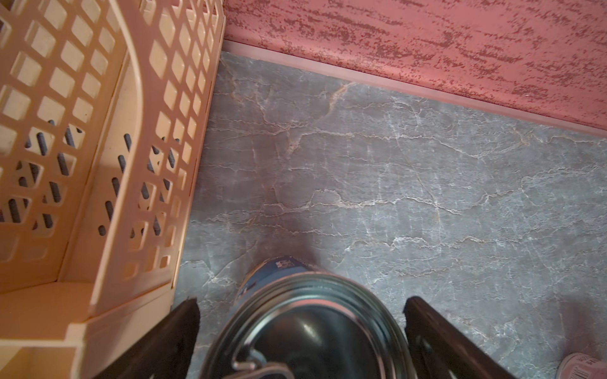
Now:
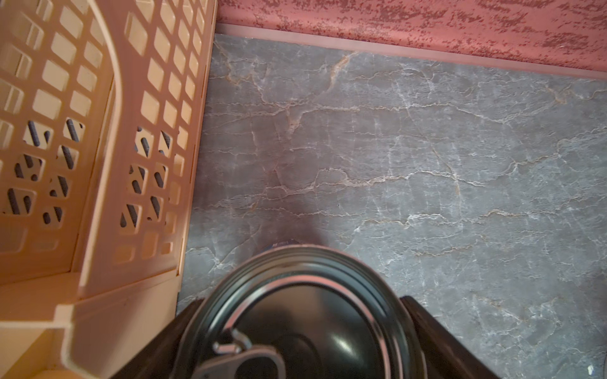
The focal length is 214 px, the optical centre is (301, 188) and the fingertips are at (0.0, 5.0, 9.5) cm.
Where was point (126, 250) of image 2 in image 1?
[131, 266]
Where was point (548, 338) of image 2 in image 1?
[510, 354]
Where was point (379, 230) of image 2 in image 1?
[367, 250]
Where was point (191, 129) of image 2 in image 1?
[194, 144]
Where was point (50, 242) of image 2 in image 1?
[39, 250]
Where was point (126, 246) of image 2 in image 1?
[131, 262]
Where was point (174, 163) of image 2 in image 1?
[177, 178]
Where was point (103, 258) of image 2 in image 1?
[112, 275]
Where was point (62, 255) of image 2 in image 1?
[50, 263]
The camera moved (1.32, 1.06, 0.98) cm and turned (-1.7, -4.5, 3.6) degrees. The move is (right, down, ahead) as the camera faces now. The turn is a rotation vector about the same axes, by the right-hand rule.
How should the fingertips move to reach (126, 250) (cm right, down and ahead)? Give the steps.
Same point in image 1: (131, 266)
Lens distortion: small
Without the rotation = (131, 266) rotated by (1.7, 4.5, -3.6) degrees = (163, 264)
Parallax in x = 163 − 126 = 37 px
Pixels from centre = 163 − 301 = -138 px
Depth = (focal length × move right − pixels from centre × move ahead) ÷ parallax = (214 × 1.32 − (-138) × 0.98) ÷ 37 = (282.48 − (-135.24)) ÷ 37 = 417.72 ÷ 37 = 11.3 cm
Right of the camera ≈ -9.3 cm
Down from the camera ≈ 3.1 cm
From the fingertips = (right, down, depth) − fingertips = (-9.3, 3.1, 11.3) − (0.0, 5.0, 9.5) = (-9.3, -1.9, 1.8) cm
Between the fingers? no
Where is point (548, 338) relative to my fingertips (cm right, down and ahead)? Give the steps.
Same point in image 1: (510, 354)
Lens distortion: small
Without the rotation = (510, 354) rotated by (1.7, 4.5, -3.6) degrees = (551, 343)
Parallax in y = 343 − 338 = 5 px, too small to triangulate
Estimated depth ≈ 19.0 cm
Right of the camera ≈ 22.2 cm
Down from the camera ≈ 12.6 cm
From the fingertips = (right, down, depth) − fingertips = (22.2, 12.6, 19.0) − (0.0, 5.0, 9.5) = (22.2, 7.6, 9.5) cm
Between the fingers? no
